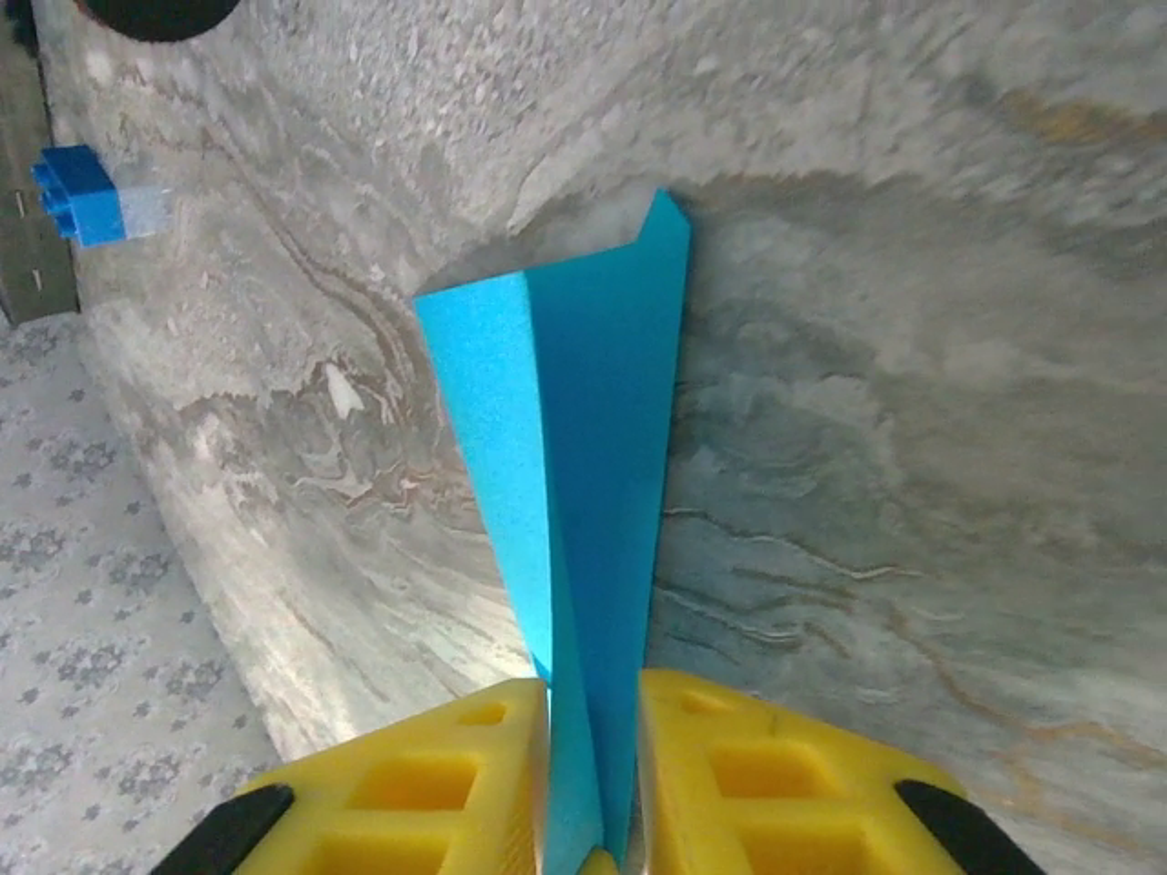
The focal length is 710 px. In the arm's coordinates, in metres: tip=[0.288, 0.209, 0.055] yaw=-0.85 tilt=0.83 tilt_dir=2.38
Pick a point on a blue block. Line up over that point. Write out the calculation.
Blue block: at (79, 195)
Going straight down, the gripper lands at: (772, 570)
Error right in the image ≈ -0.346 m
Error up in the image ≈ 0.024 m
Image right, in the arm's axes = (cos(yaw), sin(yaw)) = (cos(-0.85), sin(-0.85)) = (0.660, -0.751)
Image up, in the arm's axes = (-sin(yaw), cos(yaw)) = (0.751, 0.660)
Move = error right × image right + error up × image up = -0.346 × (0.660, -0.751) + 0.024 × (0.751, 0.660) = (-0.210, 0.276) m
Target = tip + move = (0.288, 0.209) + (-0.210, 0.276) = (0.078, 0.485) m
Distance to move = √((-0.210)² + 0.276²) = 0.347 m
Lined up already (within 0.02 m)? 0.347 ≥ 0.02, so no
